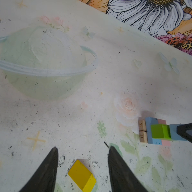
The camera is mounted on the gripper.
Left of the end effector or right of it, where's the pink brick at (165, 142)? For the pink brick at (165, 142), it's right.
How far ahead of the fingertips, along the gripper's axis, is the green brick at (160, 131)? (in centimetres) 11.5 centimetres ahead.
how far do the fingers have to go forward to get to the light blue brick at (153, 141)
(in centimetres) The light blue brick at (153, 141): 11.6 centimetres.
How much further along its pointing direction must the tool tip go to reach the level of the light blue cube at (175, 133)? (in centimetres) Around 10.2 centimetres to go.
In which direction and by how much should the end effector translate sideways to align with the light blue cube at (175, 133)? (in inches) Roughly 7.6 inches to the right for the light blue cube at (175, 133).
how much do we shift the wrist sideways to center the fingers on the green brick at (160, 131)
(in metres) Close to 0.173 metres to the right.
